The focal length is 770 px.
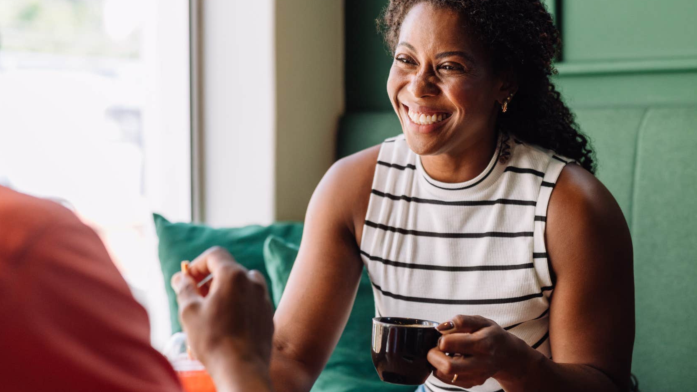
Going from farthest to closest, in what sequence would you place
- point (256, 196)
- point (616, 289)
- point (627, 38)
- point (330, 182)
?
1. point (256, 196)
2. point (627, 38)
3. point (330, 182)
4. point (616, 289)

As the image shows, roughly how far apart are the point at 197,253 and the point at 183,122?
72cm

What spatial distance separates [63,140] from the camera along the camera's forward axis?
2421mm

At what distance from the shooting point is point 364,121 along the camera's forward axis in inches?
101

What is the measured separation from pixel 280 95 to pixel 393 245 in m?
1.16

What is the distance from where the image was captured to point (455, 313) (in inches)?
56.3

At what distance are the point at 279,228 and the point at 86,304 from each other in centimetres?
177

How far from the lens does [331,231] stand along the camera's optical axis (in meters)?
1.52

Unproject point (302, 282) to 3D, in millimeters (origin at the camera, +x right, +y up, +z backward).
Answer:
(-89, -167, -1498)

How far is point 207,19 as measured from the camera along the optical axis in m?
2.63

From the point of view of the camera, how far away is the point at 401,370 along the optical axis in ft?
3.37

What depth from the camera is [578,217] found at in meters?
1.36

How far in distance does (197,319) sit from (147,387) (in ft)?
0.39

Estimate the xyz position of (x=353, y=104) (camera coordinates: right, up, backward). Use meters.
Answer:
(0.02, 0.33, -2.76)

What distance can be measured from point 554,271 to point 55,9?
5.68 ft

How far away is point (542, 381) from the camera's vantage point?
1.20 m

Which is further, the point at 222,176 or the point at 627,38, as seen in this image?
the point at 222,176

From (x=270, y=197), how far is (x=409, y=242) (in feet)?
3.69

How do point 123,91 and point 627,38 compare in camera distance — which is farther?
point 123,91

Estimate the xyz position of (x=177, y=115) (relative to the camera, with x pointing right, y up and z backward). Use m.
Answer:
(-0.60, 0.28, -2.69)

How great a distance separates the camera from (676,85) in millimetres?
2087

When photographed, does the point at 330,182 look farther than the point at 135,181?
No

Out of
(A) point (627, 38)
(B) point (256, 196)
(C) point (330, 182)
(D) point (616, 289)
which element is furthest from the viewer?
(B) point (256, 196)
